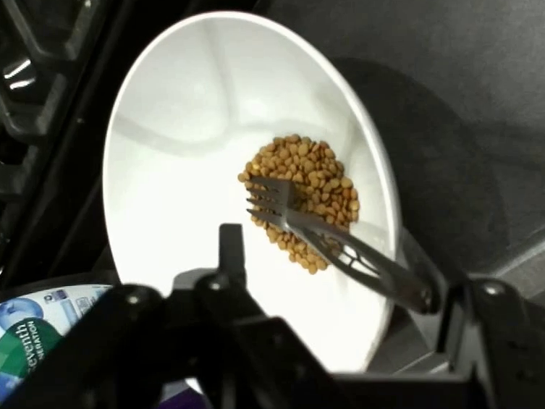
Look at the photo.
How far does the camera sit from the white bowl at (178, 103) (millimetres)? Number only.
259
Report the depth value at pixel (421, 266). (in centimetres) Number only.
15.2
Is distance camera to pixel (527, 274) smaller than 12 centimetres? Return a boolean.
False
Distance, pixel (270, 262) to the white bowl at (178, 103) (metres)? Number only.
0.097
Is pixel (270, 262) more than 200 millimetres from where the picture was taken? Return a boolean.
True
